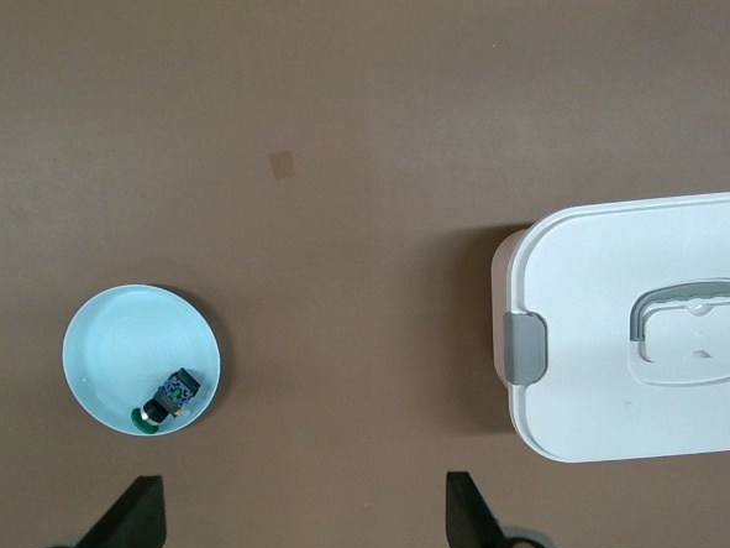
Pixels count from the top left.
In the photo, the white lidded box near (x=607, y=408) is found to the right of the gripper.
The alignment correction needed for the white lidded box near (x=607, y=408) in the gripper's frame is 10.1 inches right and 2.3 inches down.
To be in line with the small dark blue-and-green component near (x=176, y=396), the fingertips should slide 7.1 inches left.
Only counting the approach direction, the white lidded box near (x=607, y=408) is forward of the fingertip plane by 10.6 inches.
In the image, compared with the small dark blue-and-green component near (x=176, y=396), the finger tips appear lower.
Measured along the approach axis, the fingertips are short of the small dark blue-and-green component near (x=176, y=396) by 15.2 inches.
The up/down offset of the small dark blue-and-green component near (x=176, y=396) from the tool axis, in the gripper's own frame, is 3.2 inches down.
